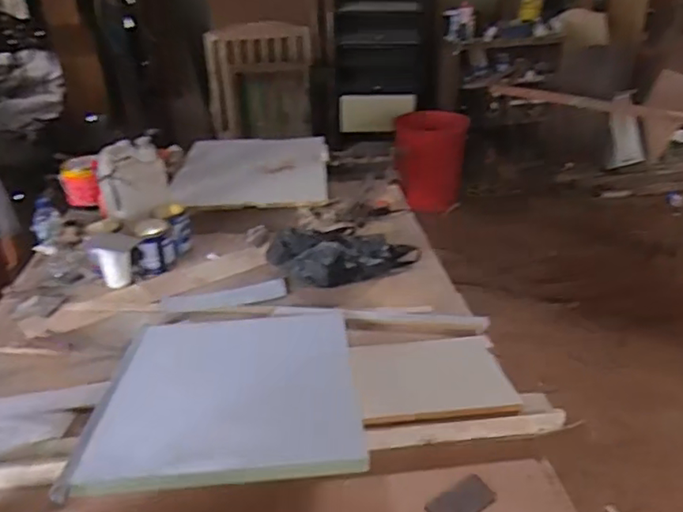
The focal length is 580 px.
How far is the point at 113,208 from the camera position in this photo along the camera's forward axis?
1.730 metres

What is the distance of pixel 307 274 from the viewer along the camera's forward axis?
155.8 cm

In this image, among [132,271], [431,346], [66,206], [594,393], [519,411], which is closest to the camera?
[519,411]

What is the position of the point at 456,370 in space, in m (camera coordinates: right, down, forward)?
(0.234, 0.234, 1.192)

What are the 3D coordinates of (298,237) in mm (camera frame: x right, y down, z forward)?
(-123, -53, 1664)

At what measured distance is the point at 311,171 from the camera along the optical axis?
2.192 metres

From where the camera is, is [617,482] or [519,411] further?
[617,482]

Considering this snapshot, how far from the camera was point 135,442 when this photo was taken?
101.5 cm

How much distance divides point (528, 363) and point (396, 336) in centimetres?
151.9

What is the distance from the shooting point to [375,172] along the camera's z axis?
2.302 meters

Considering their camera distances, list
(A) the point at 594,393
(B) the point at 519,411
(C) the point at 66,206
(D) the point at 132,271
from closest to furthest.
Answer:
(B) the point at 519,411 < (D) the point at 132,271 < (C) the point at 66,206 < (A) the point at 594,393

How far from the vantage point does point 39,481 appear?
1000 millimetres

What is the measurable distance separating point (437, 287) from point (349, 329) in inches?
13.01

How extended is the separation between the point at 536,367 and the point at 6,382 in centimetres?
209.9

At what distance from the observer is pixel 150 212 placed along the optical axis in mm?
1740

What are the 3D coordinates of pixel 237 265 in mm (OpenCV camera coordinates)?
(-295, 26, 1662)

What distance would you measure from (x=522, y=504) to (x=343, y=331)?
537mm

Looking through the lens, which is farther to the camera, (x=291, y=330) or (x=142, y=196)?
(x=142, y=196)

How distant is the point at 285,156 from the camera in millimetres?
2319

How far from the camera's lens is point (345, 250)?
1503 mm

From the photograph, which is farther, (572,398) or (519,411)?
(572,398)

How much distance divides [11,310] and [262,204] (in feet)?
2.697

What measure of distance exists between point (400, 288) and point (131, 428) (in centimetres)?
78.8
